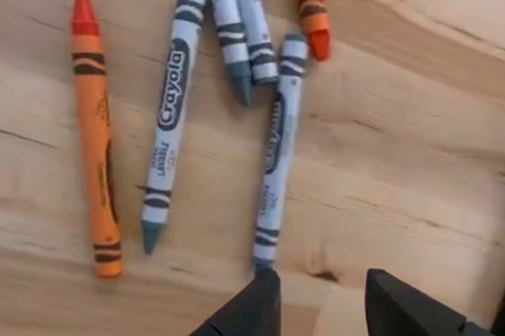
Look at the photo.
Which side of the orange crayon seen at (86, 45) is the grey crayon seen at (296, 45) not on, left or right?
=> Left.
From the camera's spot, on which side of the orange crayon seen at (86, 45) should I tell someone to look for the grey crayon seen at (296, 45), right or left?
=> Right.
